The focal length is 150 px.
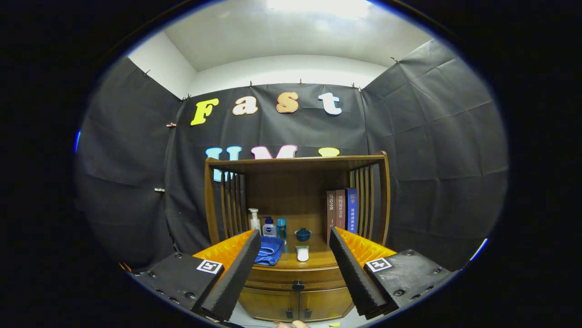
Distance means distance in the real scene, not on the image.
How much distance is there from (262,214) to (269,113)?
1002 millimetres

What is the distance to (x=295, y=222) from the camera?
2.296ft

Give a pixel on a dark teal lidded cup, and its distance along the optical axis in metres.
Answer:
(303, 234), 0.579 metres

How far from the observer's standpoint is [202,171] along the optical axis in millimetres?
1039

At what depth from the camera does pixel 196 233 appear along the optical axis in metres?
0.977

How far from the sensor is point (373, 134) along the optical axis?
1.163 m

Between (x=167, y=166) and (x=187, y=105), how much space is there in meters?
0.830

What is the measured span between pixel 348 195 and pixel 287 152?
722 mm

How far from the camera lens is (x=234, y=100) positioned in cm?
125.5

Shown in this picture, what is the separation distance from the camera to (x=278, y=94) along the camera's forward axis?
4.327ft

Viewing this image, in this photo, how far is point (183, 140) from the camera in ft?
3.514

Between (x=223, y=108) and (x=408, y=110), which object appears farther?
(x=223, y=108)

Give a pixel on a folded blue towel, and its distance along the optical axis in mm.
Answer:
[269,250], 409 mm

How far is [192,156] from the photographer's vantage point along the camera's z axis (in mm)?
1053

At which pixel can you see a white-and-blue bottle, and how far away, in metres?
[269, 227], 0.593 metres

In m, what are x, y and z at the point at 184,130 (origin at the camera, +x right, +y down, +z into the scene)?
(-1.050, -0.430, 1.098)

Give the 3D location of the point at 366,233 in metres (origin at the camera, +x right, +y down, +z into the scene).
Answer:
(0.281, 0.283, 0.484)

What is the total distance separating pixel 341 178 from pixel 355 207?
0.224m

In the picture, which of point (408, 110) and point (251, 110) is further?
point (251, 110)

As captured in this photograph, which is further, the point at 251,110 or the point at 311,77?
the point at 311,77

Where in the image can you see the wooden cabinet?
(295, 291)
